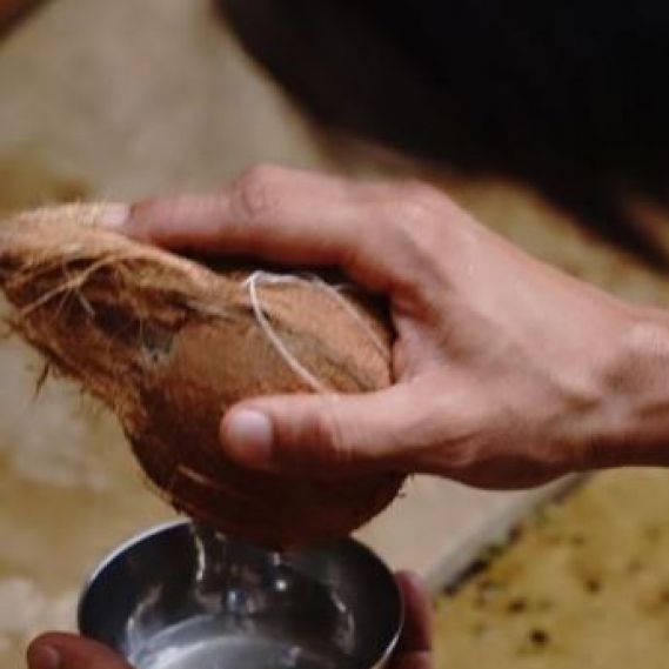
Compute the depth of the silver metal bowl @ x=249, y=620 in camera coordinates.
around 91 centimetres
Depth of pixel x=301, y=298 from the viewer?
around 76 centimetres
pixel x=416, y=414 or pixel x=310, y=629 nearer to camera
pixel x=416, y=414
